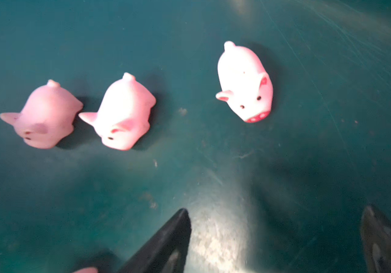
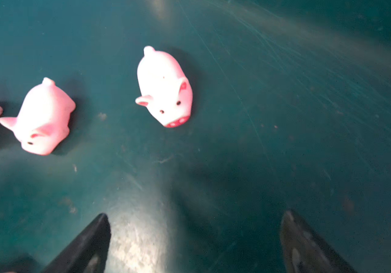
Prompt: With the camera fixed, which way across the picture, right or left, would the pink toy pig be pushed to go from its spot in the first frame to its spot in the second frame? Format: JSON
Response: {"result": "left"}

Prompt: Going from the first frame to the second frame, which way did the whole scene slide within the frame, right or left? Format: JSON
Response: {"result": "left"}

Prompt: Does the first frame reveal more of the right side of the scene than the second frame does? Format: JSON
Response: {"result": "no"}

